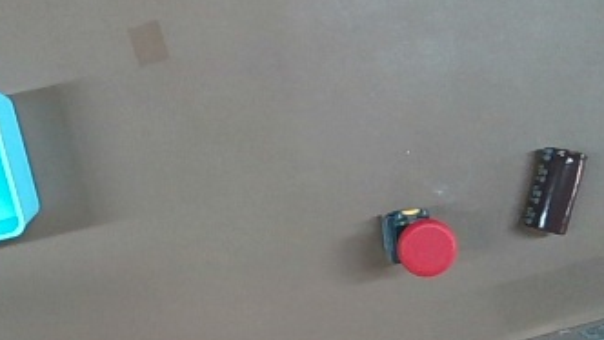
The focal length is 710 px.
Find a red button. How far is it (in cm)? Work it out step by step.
Pixel: (430, 239)
Opposite edges: (427, 219), (427, 277)
Apparent span = 277 - 219 = 58 px
Actual span ≈ 3.9 cm
Depth = focal length · actual span / apparent span = 710 · 3.9 / 58 = 47.7 cm
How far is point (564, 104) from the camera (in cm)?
52.3
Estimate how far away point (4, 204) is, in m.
0.54
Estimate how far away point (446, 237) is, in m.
0.46
